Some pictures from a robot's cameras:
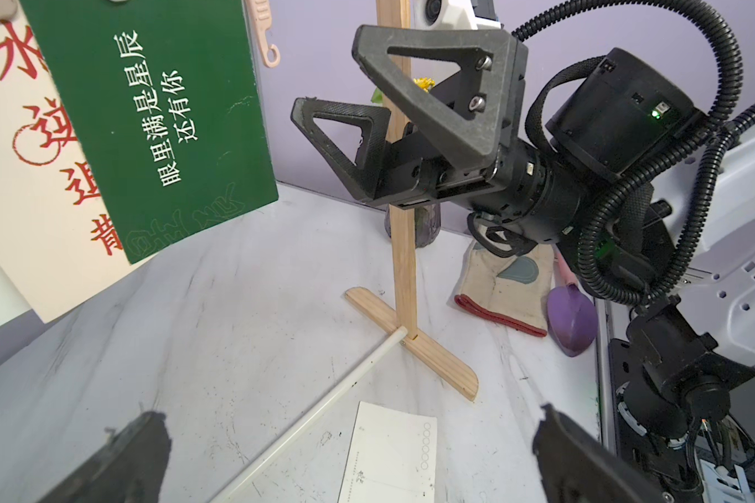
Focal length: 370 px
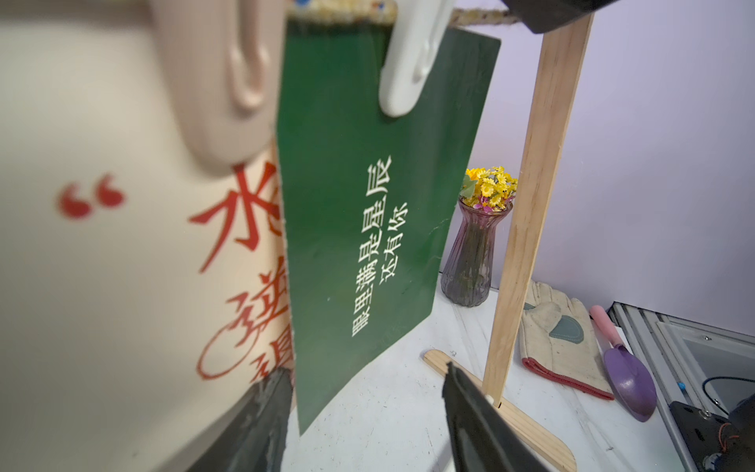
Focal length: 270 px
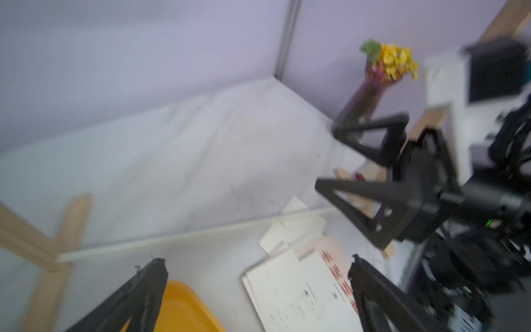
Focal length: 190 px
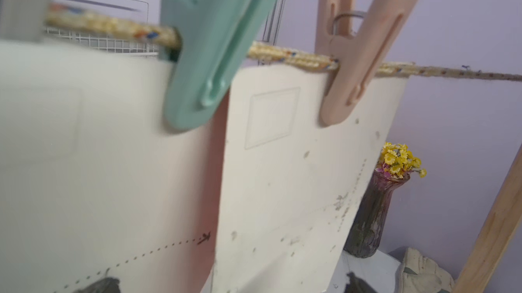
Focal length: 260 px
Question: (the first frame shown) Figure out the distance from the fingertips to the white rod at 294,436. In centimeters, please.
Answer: Approximately 37.2 centimeters.

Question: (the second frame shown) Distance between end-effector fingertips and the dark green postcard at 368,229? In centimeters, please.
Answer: Approximately 5.7 centimeters.

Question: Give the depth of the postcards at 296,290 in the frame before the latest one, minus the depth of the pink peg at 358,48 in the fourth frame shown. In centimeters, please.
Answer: 24.9 centimeters.

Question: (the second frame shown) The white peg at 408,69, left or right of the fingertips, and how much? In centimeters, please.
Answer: Right: 1.0 centimeters.

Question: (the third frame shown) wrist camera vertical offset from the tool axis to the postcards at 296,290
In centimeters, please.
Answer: Down: 24.6 centimeters.

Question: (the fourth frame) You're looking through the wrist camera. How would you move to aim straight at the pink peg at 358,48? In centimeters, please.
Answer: Right: 3.7 centimeters, up: 7.7 centimeters.

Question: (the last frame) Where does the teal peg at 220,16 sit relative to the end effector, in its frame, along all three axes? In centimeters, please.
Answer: Left: 0.3 centimeters, up: 8.6 centimeters, back: 0.7 centimeters.

